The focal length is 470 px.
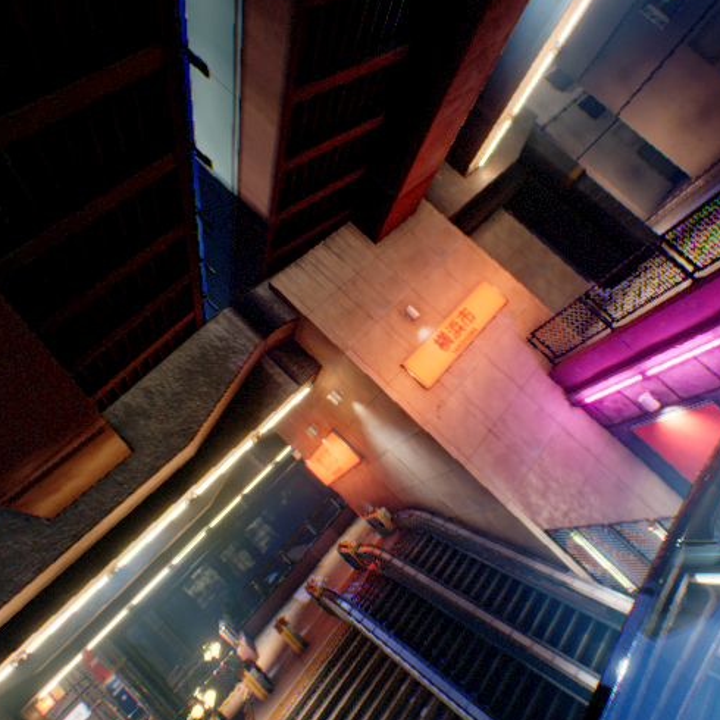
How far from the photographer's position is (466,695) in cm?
1110

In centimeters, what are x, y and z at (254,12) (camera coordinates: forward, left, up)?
(760, 172, 568)

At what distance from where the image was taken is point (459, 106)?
11.3 meters

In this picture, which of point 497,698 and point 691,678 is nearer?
point 691,678

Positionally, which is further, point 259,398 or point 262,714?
point 262,714

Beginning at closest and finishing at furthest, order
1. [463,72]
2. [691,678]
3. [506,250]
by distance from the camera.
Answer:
[691,678], [463,72], [506,250]

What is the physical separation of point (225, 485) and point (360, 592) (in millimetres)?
11994

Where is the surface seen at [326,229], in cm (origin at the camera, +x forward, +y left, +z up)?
(1548, 109, 431)

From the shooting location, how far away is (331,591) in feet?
52.2

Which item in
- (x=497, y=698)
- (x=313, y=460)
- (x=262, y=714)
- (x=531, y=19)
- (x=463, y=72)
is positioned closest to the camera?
(x=463, y=72)

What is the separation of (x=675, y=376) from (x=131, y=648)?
45885 mm

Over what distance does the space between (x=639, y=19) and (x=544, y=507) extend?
25809 mm

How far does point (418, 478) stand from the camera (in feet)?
51.2

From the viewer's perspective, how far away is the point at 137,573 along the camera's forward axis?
73.4ft

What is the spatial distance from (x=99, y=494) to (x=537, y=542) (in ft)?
36.5

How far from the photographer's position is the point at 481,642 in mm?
13128

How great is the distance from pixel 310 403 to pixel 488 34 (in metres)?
12.7

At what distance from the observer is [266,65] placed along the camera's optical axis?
26.9 feet

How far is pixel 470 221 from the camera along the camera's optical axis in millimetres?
18926

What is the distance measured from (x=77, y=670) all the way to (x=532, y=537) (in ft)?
176

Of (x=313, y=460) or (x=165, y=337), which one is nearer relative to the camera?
(x=165, y=337)

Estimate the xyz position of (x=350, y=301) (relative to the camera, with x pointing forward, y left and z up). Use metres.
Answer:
(13.93, 0.28, 1.73)

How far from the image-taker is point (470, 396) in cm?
1375
